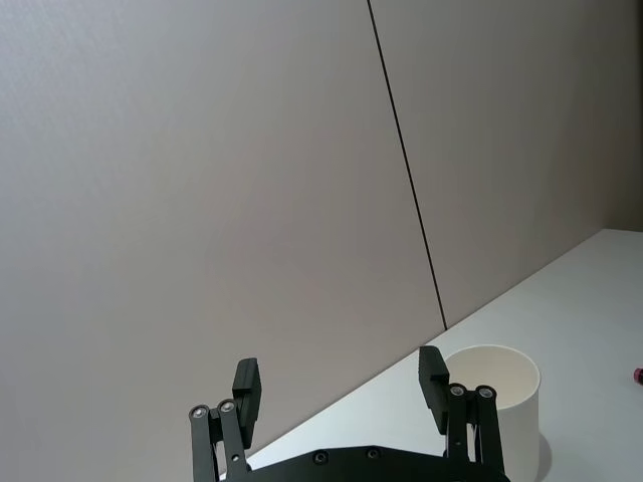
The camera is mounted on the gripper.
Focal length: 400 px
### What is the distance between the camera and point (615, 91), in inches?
Approximately 28.8 inches

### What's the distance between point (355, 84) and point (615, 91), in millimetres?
Approximately 562 millimetres

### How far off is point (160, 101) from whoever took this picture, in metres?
Approximately 0.400 metres

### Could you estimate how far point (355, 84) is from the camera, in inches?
Approximately 19.7 inches

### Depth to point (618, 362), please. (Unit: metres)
Approximately 0.468 metres

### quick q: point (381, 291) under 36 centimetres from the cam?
Nope

